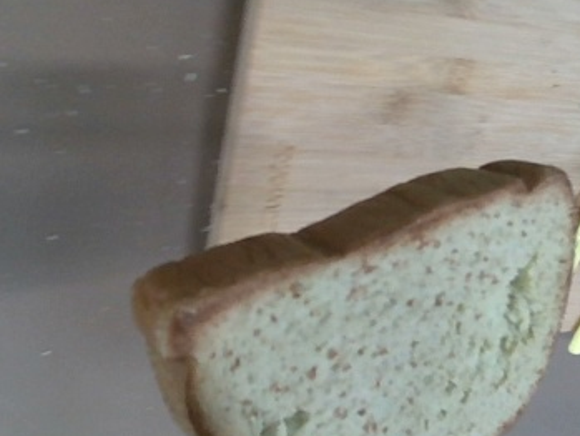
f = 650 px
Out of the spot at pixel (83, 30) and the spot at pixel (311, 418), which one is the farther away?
spot at pixel (83, 30)
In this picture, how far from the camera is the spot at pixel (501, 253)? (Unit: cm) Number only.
18.2
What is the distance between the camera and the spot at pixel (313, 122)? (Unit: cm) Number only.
31.4
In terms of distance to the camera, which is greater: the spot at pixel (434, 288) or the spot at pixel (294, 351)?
spot at pixel (434, 288)
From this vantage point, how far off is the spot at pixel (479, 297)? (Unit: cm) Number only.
18.3
